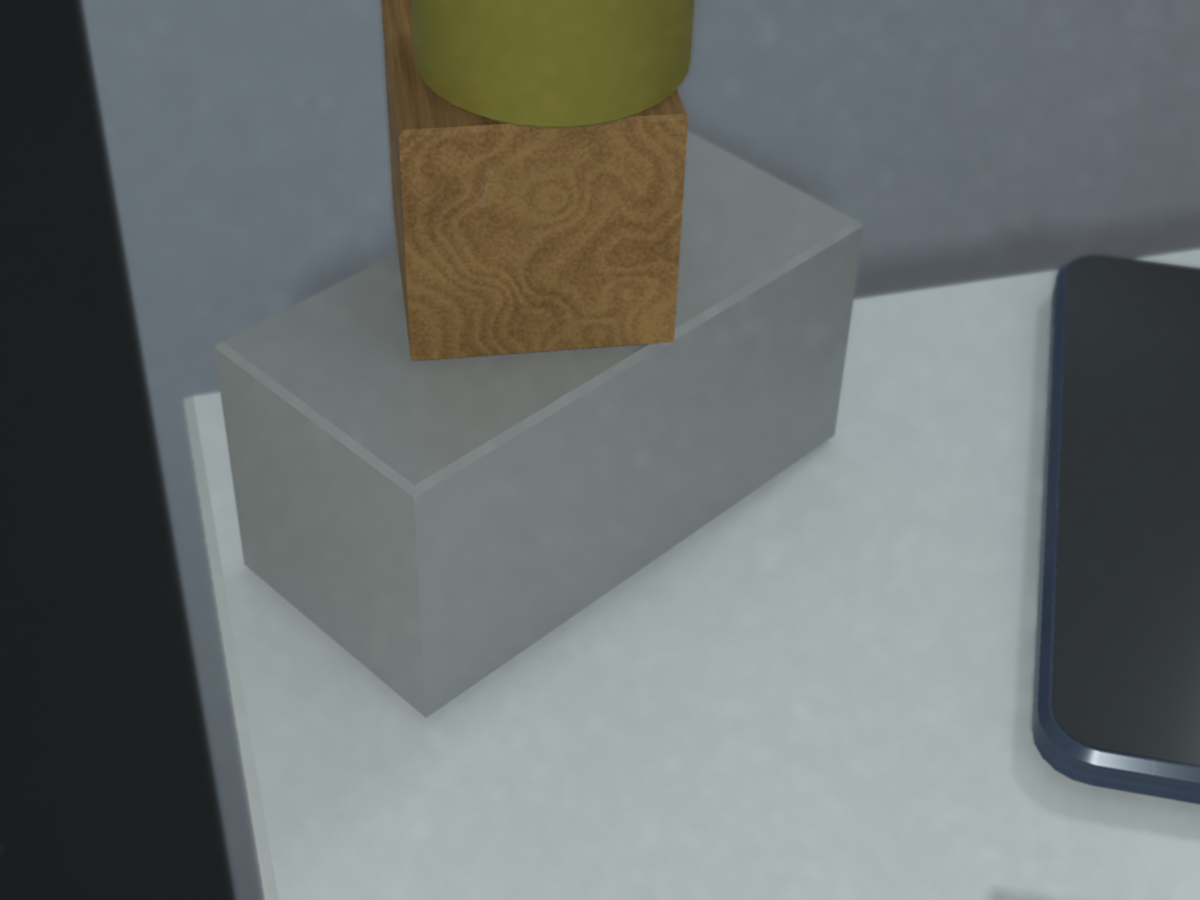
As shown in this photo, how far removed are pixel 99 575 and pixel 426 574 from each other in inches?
36.88

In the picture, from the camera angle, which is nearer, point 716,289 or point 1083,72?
point 716,289

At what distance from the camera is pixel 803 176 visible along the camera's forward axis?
0.651m

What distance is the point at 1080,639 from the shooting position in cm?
31.4

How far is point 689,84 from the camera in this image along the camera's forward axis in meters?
0.614

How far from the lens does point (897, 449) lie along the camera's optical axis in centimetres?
36.2

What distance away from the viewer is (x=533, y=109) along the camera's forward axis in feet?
0.879

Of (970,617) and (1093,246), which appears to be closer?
(970,617)

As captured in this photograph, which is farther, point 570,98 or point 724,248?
point 724,248

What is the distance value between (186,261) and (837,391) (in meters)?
0.313

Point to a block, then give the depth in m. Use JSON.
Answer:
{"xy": [529, 221], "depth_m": 0.282}

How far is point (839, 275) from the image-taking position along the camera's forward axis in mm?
334

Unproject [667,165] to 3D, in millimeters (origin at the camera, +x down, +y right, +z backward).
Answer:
(-42, 10, -280)

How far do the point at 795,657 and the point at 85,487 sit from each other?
0.990 m

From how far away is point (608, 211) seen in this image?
0.929 ft

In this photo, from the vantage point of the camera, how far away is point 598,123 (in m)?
0.271

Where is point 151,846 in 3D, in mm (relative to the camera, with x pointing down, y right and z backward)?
(216, -244, -1021)

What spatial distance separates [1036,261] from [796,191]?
39.1 cm
